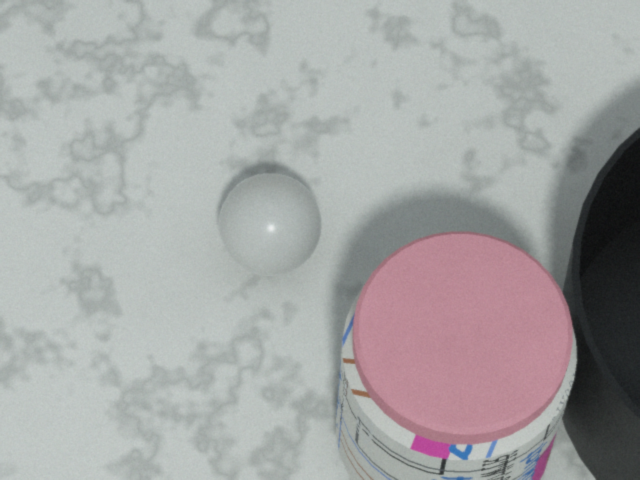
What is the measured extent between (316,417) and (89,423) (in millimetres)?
93

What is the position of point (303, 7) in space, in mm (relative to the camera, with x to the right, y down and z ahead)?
(-7, -103, 1125)

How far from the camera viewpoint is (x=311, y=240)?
1.046m

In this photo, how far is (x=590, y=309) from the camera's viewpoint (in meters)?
1.063

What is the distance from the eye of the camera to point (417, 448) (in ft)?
3.091

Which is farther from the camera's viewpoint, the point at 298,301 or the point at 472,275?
the point at 298,301

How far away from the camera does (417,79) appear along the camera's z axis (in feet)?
3.645

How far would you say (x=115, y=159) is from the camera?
109.1 cm

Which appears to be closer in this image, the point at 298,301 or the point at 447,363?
the point at 447,363

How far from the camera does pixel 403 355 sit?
0.937m

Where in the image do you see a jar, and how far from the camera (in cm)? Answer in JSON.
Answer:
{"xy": [454, 364], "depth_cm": 93.6}

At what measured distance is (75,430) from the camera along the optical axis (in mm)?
1040

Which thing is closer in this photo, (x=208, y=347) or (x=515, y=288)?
(x=515, y=288)

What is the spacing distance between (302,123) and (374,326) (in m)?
0.181

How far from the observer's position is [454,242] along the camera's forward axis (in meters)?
0.956

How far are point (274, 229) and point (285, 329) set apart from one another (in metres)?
0.049

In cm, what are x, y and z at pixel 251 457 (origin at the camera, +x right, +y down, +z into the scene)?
(-2.8, 8.9, 103.7)

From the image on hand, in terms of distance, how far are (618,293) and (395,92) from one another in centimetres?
13.3
